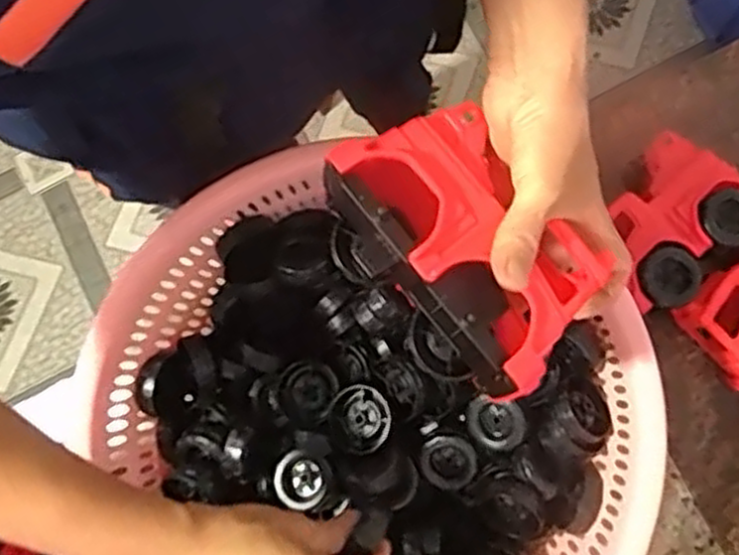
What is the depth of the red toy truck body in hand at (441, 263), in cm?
40.7
